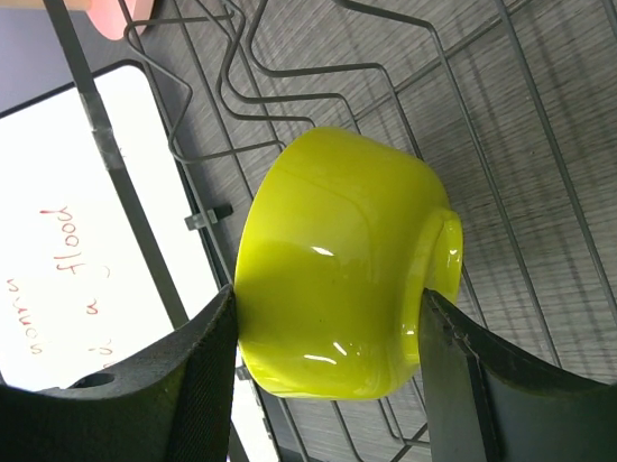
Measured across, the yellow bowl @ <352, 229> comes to 0.059 m.
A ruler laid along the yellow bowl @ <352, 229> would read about 0.087 m.
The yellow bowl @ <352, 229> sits 0.130 m from the camera.
